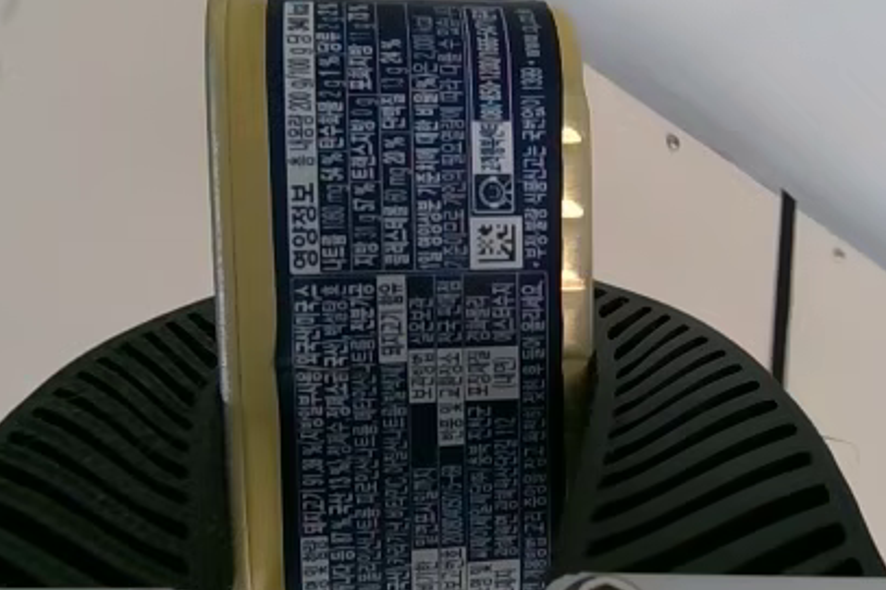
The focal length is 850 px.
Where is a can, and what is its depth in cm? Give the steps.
Position in the image: (421, 436)
Opposite edges: (217, 320), (591, 307)
Size in pixels = sqrt((591 - 217)**2 + (320 - 307)**2) = 374 px
Real size ~ 4.6 cm
Depth = focal length * real size / size in pixels = 850 * 4.6 / 374 = 10.5 cm
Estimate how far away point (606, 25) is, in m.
0.723
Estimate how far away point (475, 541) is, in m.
0.109
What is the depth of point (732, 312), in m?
0.750
